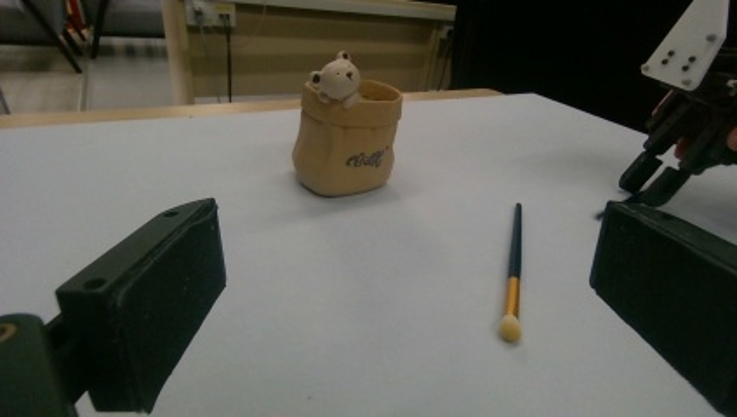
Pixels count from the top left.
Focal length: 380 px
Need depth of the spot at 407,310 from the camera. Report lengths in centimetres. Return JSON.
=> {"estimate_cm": 20.9}
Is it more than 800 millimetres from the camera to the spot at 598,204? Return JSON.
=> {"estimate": false}
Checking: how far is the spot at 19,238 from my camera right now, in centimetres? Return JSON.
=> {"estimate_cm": 21.6}
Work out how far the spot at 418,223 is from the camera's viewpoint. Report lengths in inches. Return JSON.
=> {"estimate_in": 11.2}
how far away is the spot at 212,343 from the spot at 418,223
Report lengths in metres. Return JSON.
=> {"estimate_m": 0.164}
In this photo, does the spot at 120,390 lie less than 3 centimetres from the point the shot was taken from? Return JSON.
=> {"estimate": false}
